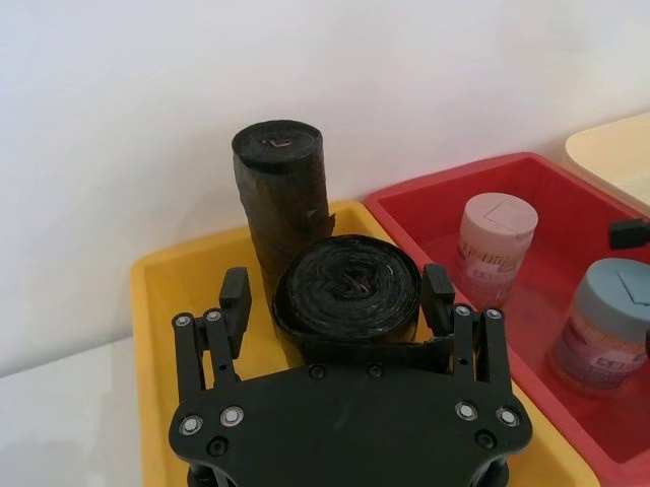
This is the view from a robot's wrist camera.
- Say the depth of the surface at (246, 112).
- Somewhere near 26.0 centimeters.
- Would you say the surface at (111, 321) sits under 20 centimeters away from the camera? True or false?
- false
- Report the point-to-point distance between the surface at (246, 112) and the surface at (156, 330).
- They're about 15.3 centimeters apart.
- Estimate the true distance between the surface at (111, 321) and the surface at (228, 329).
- About 22.2 centimeters.
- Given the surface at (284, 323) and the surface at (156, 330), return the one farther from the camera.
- The surface at (156, 330), I'd say.
